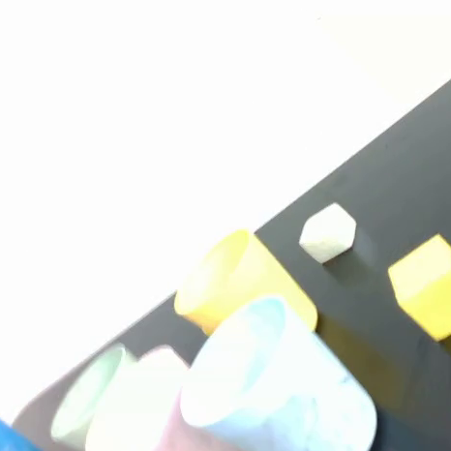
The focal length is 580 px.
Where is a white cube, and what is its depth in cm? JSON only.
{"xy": [328, 232], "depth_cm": 41.6}
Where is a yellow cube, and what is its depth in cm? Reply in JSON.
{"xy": [440, 292], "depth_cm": 27.8}
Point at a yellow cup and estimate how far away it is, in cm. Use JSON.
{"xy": [240, 271], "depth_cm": 34.3}
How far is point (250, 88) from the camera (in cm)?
53.7
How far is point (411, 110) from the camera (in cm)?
48.7
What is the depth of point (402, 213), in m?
0.40
